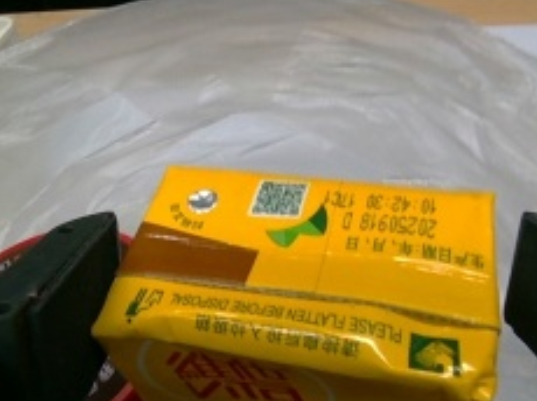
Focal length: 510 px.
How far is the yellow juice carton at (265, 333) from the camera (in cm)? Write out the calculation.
Physical size ≈ 5.4 cm
Endpoints: (99, 319), (495, 354)
Size in the image = sqrt((495 - 99)^2 + (354 - 319)^2) = 398 px
Distance from the camera = focal length * physical size / size in the image = 510 * 5.4 / 398 = 6.9 cm
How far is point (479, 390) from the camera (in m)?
0.066
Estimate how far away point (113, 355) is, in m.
0.074
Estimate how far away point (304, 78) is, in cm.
17.5
